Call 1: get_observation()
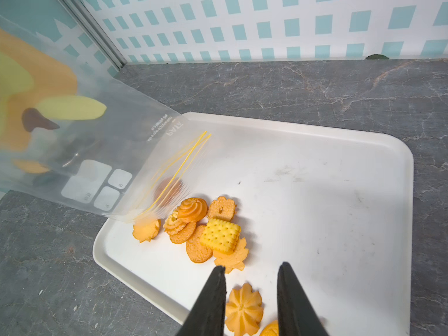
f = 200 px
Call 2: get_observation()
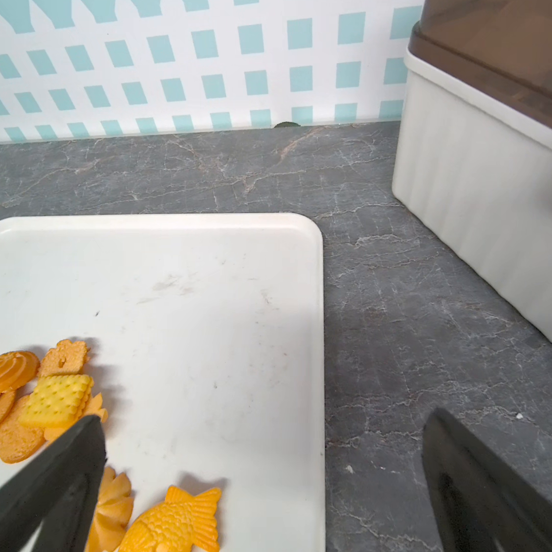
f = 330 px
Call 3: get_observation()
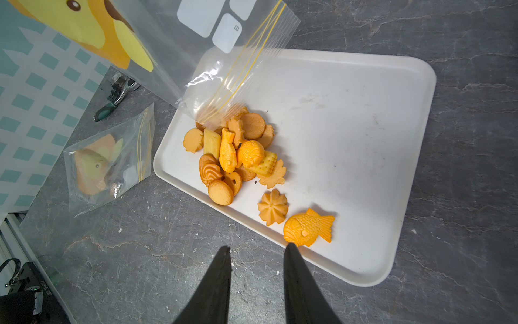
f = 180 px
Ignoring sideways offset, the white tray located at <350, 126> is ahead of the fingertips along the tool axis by 18.0 cm.
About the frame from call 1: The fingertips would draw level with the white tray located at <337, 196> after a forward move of 14.1 cm.
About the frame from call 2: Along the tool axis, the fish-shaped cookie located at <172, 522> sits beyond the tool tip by 4.1 cm.
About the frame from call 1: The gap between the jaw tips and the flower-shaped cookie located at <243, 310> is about 13.3 cm.
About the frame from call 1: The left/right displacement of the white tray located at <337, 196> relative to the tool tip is 10.8 cm right.
